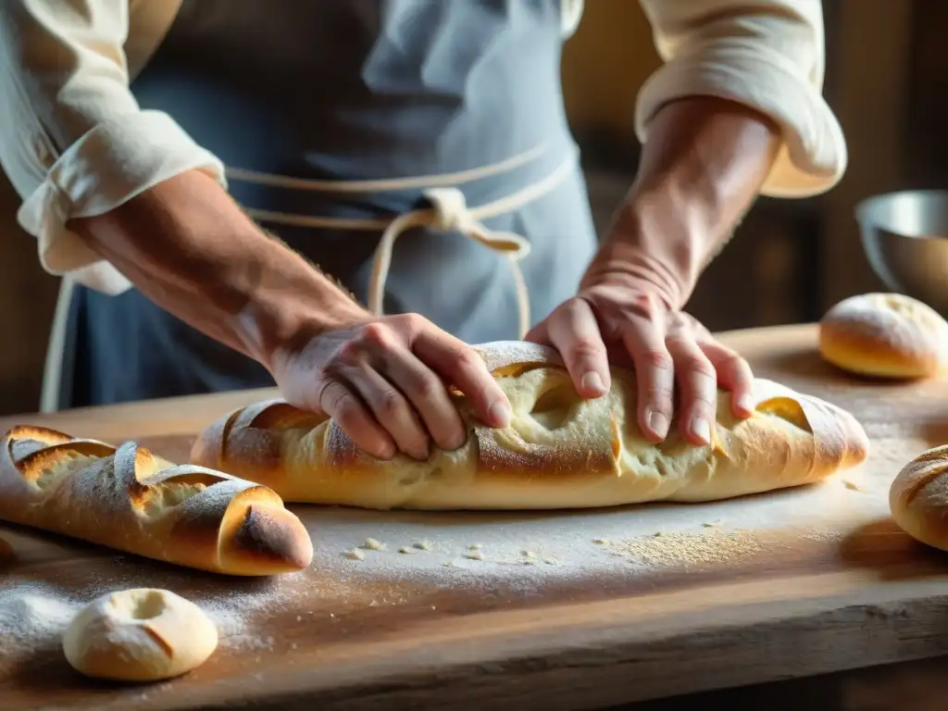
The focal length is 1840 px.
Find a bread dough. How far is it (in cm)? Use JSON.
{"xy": [542, 446], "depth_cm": 127.5}
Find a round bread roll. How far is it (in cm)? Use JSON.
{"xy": [139, 637], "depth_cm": 104.5}
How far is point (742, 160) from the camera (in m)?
1.542
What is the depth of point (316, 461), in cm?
127.2
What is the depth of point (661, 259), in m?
1.463
